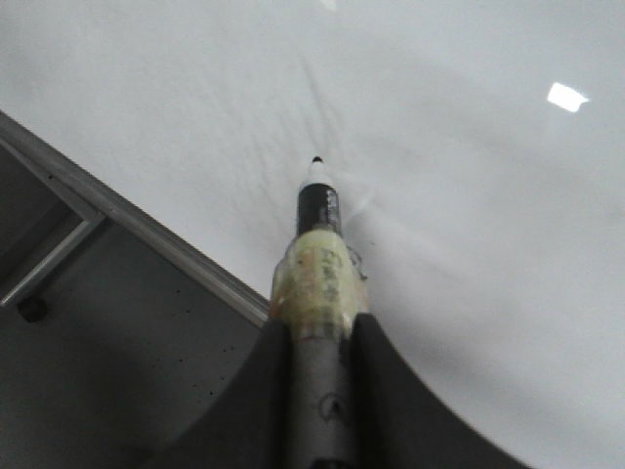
**Question:** how far is it the point at [322, 270] to the point at [549, 89]
Give it in metres. Reply in plain English.
**Answer:** Somewhere around 0.114 meters.

**Question:** From the camera's point of view, is the point at [392, 177] more than 0.4 meters away?
**Answer:** No

**Question:** What's the straight distance from the point at [137, 411] over to the point at [569, 285], in metres? Reply in plain English.
**Answer:** The distance is about 1.090 meters.

**Question:** Find the distance between the point at [549, 89] and the camera. Give it in metres. Reply in plain English.
**Answer:** Depth: 0.175 meters.

**Question:** The point at [64, 420] and the point at [322, 270]: which is further from the camera? Reply in plain English.
**Answer:** The point at [64, 420] is the more distant one.

**Question:** From the camera's point of view, which is nearer: the point at [432, 384] or the point at [569, 285]? Reply in plain English.
**Answer:** That would be the point at [569, 285].

**Question:** Tell me if the point at [137, 411] is beyond 0.6 meters from the camera.
**Answer:** Yes

**Question:** How far would I have to move to get from the point at [64, 420] to the point at [432, 384] in a straight line, in metres? Reply in plain English.
**Answer:** Looks like 1.114 meters.

